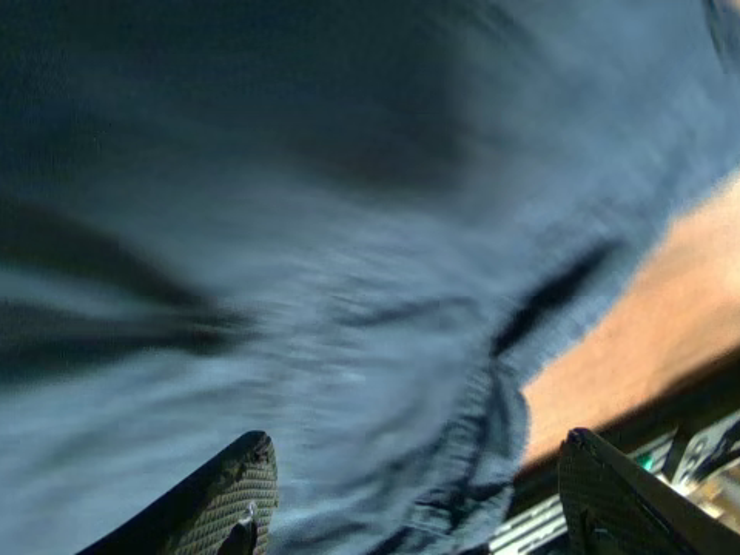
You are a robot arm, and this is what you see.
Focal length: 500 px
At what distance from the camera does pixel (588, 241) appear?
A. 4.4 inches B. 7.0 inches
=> B.
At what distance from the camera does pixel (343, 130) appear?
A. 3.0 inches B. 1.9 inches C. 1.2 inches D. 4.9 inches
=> D.
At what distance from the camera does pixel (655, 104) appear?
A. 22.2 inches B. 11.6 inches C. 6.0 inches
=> C.
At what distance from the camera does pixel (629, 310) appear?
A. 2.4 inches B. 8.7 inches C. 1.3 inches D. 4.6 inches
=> B.
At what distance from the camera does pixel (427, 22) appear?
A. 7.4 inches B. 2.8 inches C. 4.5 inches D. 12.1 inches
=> C.
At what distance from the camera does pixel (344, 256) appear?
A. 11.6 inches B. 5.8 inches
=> B.
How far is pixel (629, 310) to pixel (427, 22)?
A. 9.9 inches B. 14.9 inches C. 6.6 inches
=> C.
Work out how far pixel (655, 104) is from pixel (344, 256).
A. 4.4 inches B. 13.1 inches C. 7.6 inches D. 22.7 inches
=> A.
